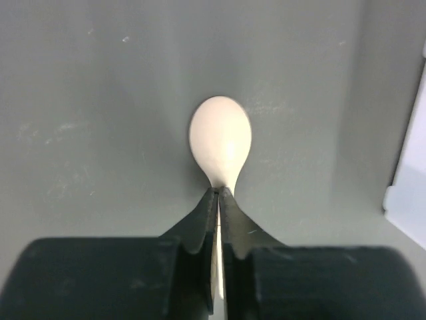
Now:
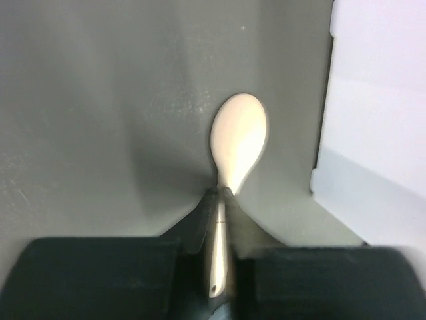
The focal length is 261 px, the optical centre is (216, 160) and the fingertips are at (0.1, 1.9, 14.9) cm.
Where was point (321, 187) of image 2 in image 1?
[395, 204]
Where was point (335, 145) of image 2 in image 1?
[417, 162]
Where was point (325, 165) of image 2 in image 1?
[403, 182]
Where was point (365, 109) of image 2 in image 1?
out of view
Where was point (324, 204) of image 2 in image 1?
[397, 223]
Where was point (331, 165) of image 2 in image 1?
[410, 182]
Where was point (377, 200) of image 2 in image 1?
out of view
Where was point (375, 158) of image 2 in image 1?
out of view
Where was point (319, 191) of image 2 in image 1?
[392, 209]
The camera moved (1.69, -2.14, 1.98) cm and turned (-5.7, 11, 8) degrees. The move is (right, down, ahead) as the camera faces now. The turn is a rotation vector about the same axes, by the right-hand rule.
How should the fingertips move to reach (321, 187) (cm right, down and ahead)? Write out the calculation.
In image 1: (395, 204)
Lens distortion: small
With the camera's turn undone = (395, 204) rotated by (5.7, -11, -8) degrees = (330, 155)
Parallax in y = 155 - 187 = -32 px
Pixels from centre = 155 - 160 = -5 px
Depth = (focal length * move down - pixels from centre * move ahead) / parallax = (261 * (-2.14) - (-5) * 1.98) / (-32) = (-558.54 - (-9.9)) / (-32) = -548.64 / (-32) = 17.1 cm
Right of the camera = (x - centre x) * depth / focal length = (321 - 216) * 17.1 / 261 = 6.9 cm
Down from the camera = (y - centre y) * depth / focal length = (187 - 160) * 17.1 / 261 = 1.8 cm
Offset = (right, down, depth) - fingertips = (6.9, 1.8, 17.1) - (0.1, 1.9, 14.9) = (6.8, -0.1, 2.2) cm
Is that point where the fingertips would close? no
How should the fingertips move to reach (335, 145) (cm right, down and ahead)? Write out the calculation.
In image 1: (417, 162)
Lens distortion: small
With the camera's turn undone = (417, 162) rotated by (5.7, -11, -8) degrees = (345, 115)
Parallax in y = 115 - 145 = -30 px
Pixels from centre = 115 - 160 = -45 px
Depth = (focal length * move down - pixels from centre * move ahead) / parallax = (261 * (-2.14) - (-45) * 1.98) / (-30) = (-558.54 - (-89.1)) / (-30) = -469.44 / (-30) = 15.6 cm
Right of the camera = (x - centre x) * depth / focal length = (335 - 216) * 15.6 / 261 = 7.1 cm
Down from the camera = (y - centre y) * depth / focal length = (145 - 160) * 15.6 / 261 = -0.9 cm
Offset = (right, down, depth) - fingertips = (7.1, -0.9, 15.6) - (0.1, 1.9, 14.9) = (7.0, -2.8, 0.7) cm
Is that point where the fingertips would close? no
